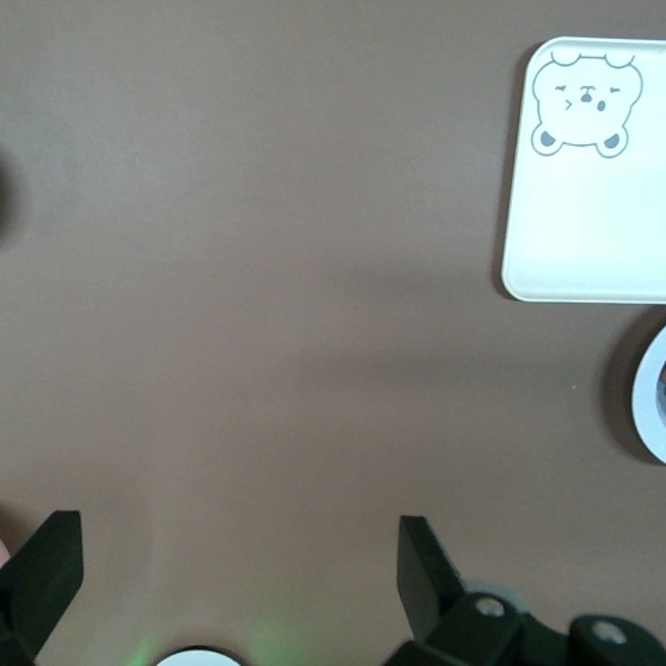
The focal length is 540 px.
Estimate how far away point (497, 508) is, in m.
0.66
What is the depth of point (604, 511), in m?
0.67
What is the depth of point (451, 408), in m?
0.63
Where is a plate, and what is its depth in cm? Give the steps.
Pixel: (611, 211)
Endpoints: (607, 302), (613, 40)
Size in pixels = √((613 - 607)² + (302 - 40)²) = 262 px
Actual size ≈ 27.0 cm
Depth = focal length × actual size / size in pixels = 540 × 27.0 / 262 = 55.6 cm
